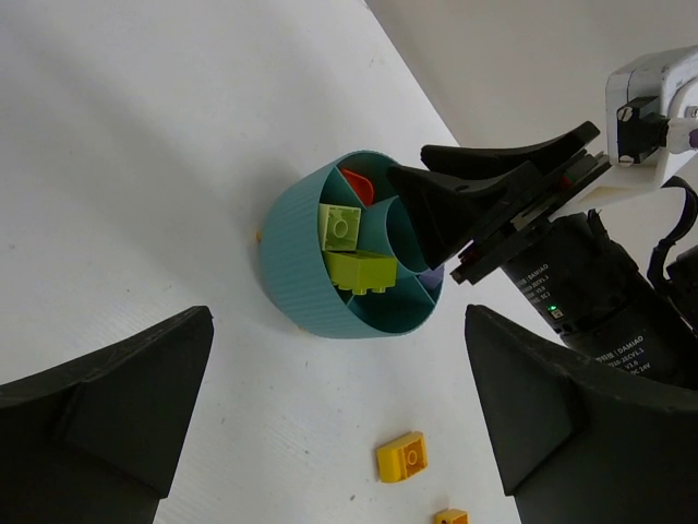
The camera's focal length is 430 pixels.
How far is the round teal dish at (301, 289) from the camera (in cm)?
31.8
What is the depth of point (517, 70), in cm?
55.7
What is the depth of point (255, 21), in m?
0.405
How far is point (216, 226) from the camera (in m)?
0.341
